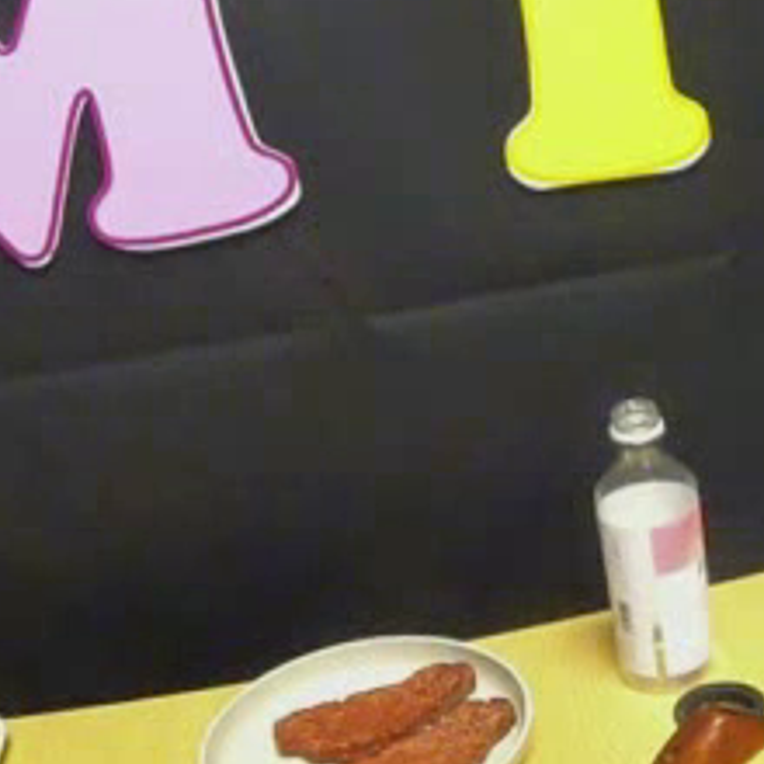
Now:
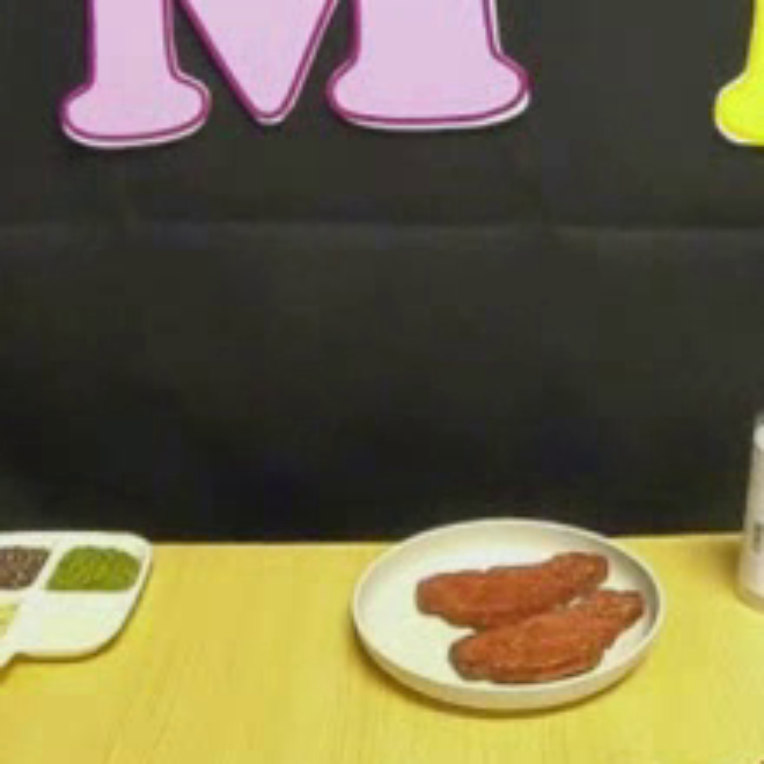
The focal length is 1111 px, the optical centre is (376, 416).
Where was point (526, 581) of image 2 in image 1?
[386, 705]
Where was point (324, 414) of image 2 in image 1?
[167, 551]
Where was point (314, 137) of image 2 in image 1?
[87, 271]
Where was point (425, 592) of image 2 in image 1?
[281, 732]
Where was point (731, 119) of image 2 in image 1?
[525, 165]
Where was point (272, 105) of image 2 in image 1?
[36, 246]
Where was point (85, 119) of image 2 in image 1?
out of view
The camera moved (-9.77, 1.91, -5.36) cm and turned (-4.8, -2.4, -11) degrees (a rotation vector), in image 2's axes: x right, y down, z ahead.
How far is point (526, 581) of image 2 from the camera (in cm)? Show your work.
Same point in image 1: (386, 705)
Lens distortion: too large to triangulate
Estimated depth: about 73.3 cm
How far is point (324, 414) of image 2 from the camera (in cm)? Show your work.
Same point in image 1: (167, 551)
Lens distortion: too large to triangulate
Estimated depth: about 91.3 cm
